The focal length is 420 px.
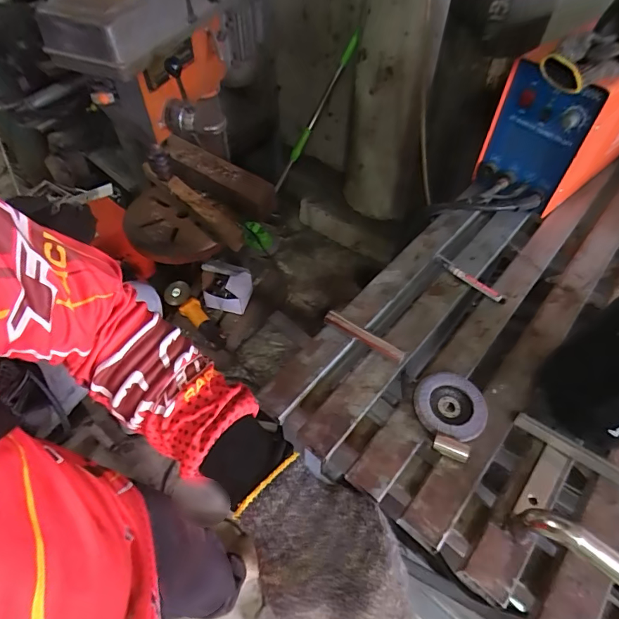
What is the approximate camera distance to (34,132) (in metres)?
1.595

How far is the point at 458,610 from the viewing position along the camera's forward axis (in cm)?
90.8

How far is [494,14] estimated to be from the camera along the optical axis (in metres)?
0.789

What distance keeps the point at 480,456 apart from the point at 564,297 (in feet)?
0.990

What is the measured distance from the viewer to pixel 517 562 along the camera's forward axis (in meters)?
0.446

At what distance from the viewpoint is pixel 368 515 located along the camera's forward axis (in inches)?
12.52

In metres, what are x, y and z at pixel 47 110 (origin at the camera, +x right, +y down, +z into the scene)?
(-0.966, -0.733, 1.561)

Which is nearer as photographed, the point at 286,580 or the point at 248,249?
the point at 286,580

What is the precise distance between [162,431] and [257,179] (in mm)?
845

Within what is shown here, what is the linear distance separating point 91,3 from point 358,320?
66.3 cm

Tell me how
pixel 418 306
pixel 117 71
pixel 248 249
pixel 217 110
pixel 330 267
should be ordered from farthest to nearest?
pixel 330 267
pixel 248 249
pixel 217 110
pixel 117 71
pixel 418 306

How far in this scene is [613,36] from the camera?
0.600 metres

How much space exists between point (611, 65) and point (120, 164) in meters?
1.443

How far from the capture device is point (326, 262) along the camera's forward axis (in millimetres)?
1743

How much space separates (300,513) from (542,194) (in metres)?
0.660

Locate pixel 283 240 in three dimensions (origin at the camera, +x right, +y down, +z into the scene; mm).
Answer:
(-109, -294, 1793)

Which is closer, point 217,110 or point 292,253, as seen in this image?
point 217,110

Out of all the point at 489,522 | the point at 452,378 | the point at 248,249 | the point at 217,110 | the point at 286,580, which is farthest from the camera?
the point at 248,249

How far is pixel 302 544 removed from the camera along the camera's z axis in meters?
0.290

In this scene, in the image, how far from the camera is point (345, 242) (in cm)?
172.0

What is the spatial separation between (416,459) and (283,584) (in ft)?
0.904

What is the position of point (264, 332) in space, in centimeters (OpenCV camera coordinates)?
(-16.8, 8.5, 156.7)

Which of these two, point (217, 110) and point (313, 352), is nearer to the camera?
point (313, 352)
